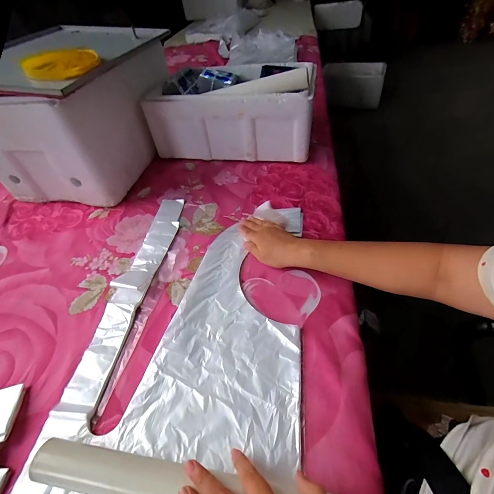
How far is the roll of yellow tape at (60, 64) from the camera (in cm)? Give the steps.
Endpoints: (22, 70), (100, 60)
Real size ≈ 14.7 cm
Size in the image = √((100 - 22)² + (70 - 60)²) = 79 px
Focal length ≈ 280 px
Depth = focal length × real size / size in the image = 280 × 14.7 / 79 = 52.1 cm
